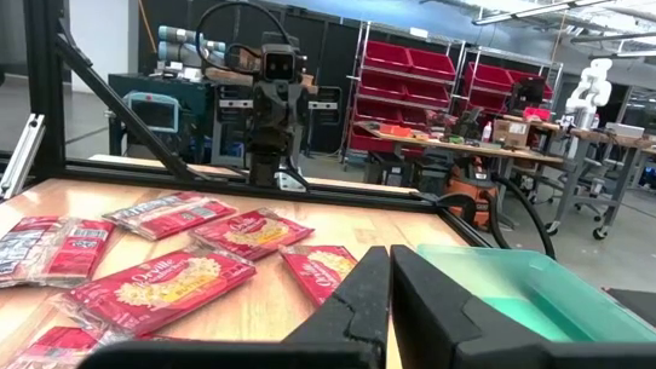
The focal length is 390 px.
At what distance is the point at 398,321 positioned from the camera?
9.0cm

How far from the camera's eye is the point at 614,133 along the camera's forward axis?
328.4cm

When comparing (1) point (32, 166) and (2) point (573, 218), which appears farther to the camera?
(2) point (573, 218)

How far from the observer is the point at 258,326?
0.382 metres

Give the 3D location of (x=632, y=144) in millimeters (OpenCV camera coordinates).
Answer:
(2649, -348, 3239)

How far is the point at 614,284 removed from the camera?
258.0 cm

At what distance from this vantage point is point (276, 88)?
0.565 metres

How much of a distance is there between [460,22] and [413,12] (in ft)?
2.235

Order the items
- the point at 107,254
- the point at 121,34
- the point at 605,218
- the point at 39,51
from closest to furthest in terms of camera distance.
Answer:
the point at 107,254 → the point at 39,51 → the point at 605,218 → the point at 121,34

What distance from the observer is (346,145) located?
4.733m

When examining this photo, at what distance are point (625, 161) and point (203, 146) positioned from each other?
3.660 metres

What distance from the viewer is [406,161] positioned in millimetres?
3118

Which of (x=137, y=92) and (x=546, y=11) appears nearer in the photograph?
(x=137, y=92)

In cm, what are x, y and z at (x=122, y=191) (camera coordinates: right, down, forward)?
(-34.7, 1.3, 67.5)

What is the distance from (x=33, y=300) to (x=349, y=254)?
34.7cm

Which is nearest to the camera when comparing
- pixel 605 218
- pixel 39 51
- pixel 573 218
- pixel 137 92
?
pixel 39 51

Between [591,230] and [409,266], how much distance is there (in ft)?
14.584

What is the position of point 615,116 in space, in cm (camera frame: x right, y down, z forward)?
(391.8, -92.5, 509.7)

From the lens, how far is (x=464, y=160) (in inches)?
130.69

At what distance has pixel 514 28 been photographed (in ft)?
17.547

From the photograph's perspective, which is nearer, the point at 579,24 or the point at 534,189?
the point at 534,189

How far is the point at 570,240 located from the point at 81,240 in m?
3.791

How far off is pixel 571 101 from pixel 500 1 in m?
2.633
